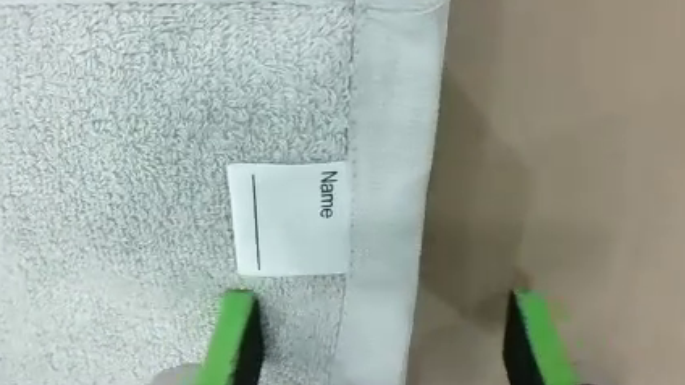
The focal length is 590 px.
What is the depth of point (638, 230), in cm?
14.1
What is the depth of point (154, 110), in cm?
12.4
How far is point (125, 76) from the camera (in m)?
0.121
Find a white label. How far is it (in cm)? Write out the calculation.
Location: (288, 219)
Endpoints: (234, 221), (350, 219)
Apparent size = √((350 − 234)² + (221 − 219)²) = 116 px
Actual size ≈ 2.7 cm
Depth = focal length × actual size ÷ apparent size = 590 × 2.7 ÷ 116 = 13.7 cm
